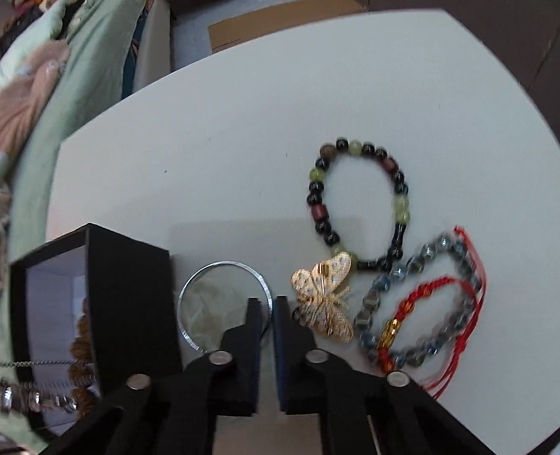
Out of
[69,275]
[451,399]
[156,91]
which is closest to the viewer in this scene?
[451,399]

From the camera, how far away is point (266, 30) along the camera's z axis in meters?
0.839

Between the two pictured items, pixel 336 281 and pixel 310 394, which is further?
pixel 336 281

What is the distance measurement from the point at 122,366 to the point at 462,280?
0.519 ft

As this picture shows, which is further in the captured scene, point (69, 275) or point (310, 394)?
point (69, 275)

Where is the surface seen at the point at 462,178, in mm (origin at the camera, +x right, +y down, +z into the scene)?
(103, -28, 121)

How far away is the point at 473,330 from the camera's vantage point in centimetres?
9.9

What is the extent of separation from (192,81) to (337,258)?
17.7 cm

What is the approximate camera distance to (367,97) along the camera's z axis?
5.75 inches

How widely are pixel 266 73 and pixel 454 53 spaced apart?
0.157 meters

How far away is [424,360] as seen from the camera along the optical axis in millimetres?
100

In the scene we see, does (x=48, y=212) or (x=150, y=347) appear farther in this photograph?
(x=48, y=212)

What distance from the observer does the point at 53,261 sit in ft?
0.357

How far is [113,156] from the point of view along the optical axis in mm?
178

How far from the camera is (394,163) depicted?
0.127 m

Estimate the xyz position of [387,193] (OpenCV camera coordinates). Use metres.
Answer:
(0.056, -0.018, 0.129)

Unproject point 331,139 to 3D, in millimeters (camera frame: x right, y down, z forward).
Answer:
(29, -50, 143)

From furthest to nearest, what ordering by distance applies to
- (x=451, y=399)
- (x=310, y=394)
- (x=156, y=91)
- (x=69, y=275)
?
1. (x=156, y=91)
2. (x=69, y=275)
3. (x=451, y=399)
4. (x=310, y=394)

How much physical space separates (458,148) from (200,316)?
0.176m

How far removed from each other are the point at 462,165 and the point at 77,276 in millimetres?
262

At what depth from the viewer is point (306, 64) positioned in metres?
0.164

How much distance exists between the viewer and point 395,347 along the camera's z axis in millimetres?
107

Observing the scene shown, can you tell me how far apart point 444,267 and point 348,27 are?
0.198 m
